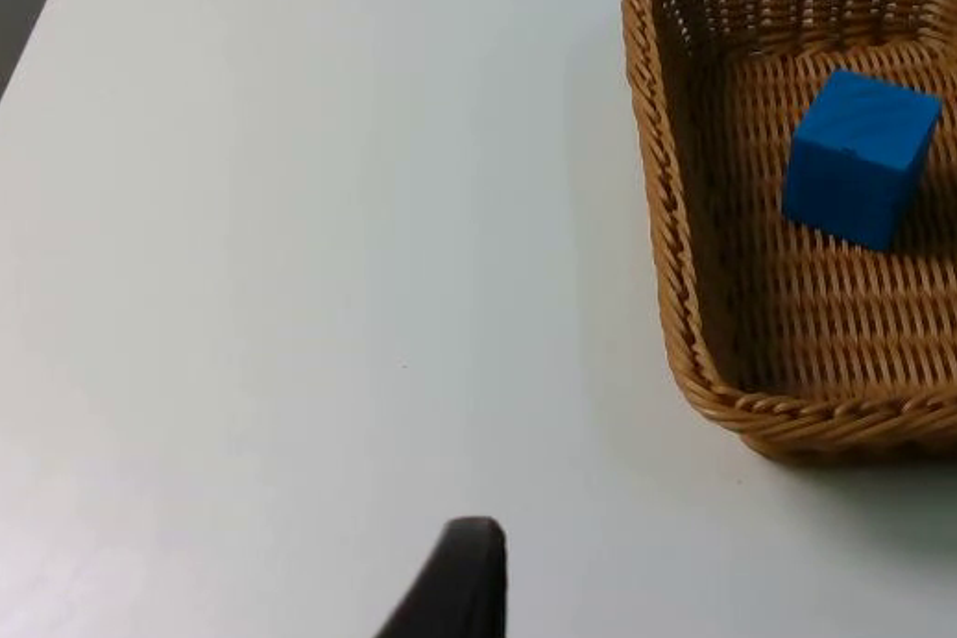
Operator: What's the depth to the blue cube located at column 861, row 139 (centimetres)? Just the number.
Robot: 48
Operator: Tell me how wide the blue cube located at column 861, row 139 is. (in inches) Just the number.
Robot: 2
